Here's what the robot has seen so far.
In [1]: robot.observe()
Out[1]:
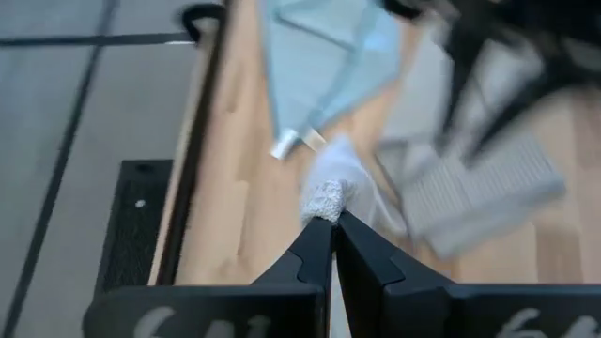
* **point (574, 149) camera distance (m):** 0.394
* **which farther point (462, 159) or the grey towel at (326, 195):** point (462, 159)
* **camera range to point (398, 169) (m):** 0.435
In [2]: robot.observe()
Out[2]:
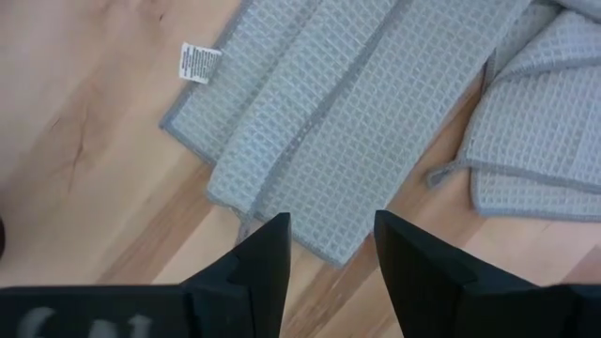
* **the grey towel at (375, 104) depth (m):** 0.228
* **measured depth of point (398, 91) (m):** 0.227
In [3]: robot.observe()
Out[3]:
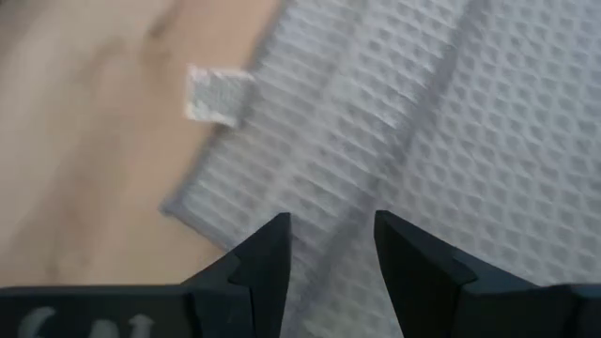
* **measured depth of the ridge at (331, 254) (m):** 0.120
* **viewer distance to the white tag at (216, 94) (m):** 0.138
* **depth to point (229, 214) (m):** 0.129
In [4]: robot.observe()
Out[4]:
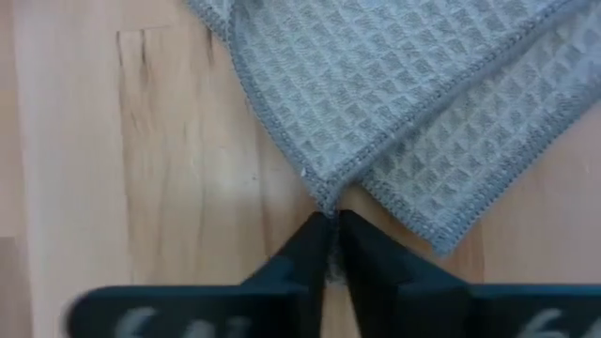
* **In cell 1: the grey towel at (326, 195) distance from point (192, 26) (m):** 0.590
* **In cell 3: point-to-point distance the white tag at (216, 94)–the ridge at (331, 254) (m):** 0.086
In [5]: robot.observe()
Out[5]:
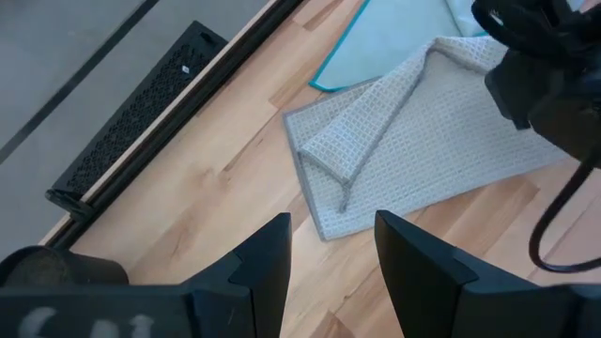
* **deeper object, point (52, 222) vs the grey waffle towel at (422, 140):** point (52, 222)
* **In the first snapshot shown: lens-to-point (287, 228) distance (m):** 0.448
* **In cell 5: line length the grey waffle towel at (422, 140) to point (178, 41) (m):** 0.734
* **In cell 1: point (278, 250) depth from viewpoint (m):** 0.442
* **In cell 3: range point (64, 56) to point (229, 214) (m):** 0.122
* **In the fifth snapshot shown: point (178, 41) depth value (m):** 0.822
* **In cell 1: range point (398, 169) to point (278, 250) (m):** 0.208
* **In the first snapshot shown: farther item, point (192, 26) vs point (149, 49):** point (149, 49)
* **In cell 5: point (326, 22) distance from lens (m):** 0.440
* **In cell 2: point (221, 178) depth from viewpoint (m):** 0.227
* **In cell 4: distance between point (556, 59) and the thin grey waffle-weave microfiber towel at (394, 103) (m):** 0.049
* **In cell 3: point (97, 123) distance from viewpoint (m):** 0.146
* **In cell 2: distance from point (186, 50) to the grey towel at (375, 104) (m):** 0.140
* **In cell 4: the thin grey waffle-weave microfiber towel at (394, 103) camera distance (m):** 0.090
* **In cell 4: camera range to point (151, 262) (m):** 0.104
